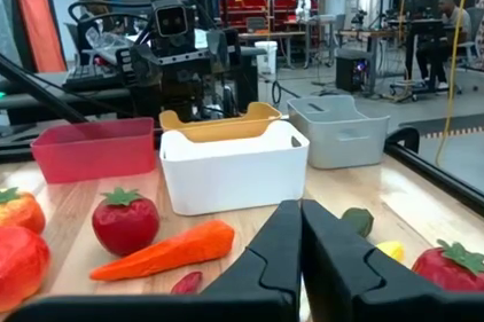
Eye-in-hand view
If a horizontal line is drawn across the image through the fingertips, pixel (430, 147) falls above it.
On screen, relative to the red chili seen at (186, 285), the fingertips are higher.
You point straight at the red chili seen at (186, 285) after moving 8.1 cm to the left and 17.5 cm down.
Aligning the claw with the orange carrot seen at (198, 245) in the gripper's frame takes 7.7 cm to the left and 16.5 cm down.
